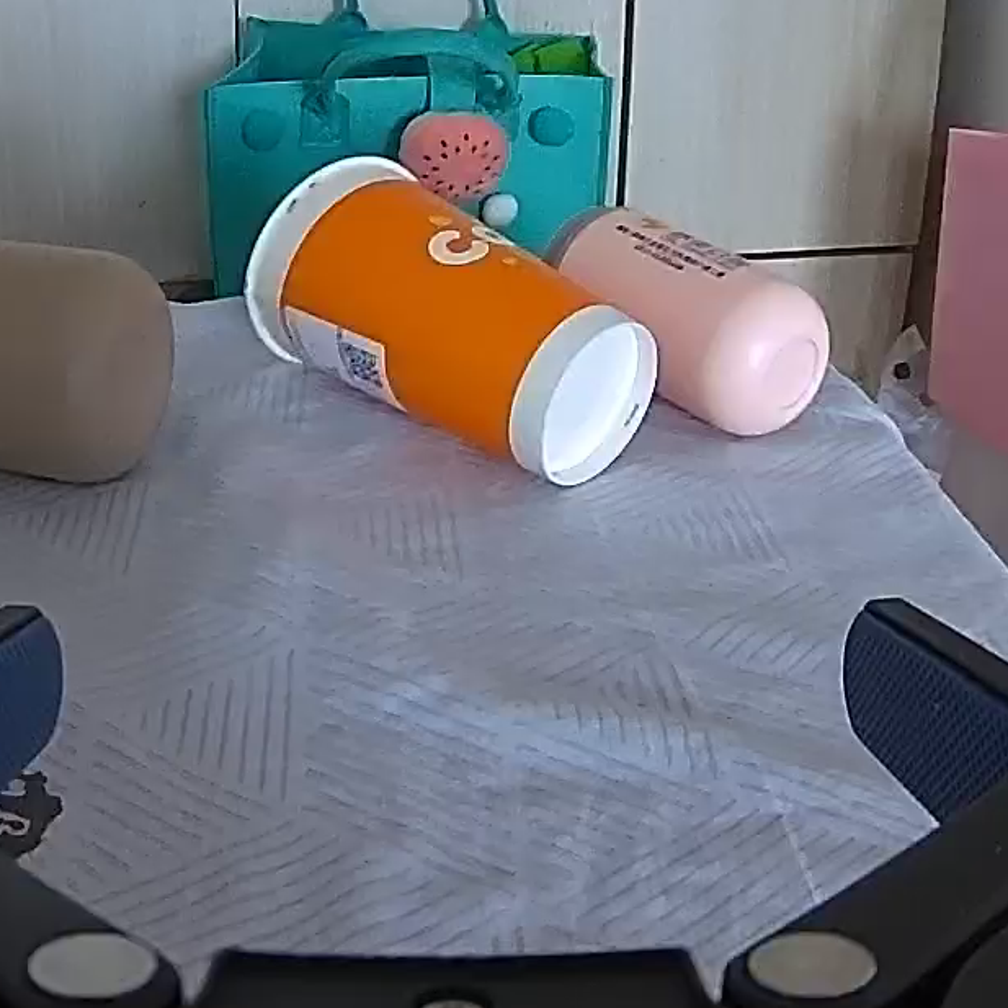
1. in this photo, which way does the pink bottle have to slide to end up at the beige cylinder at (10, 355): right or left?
Left.
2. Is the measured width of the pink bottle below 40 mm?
No.
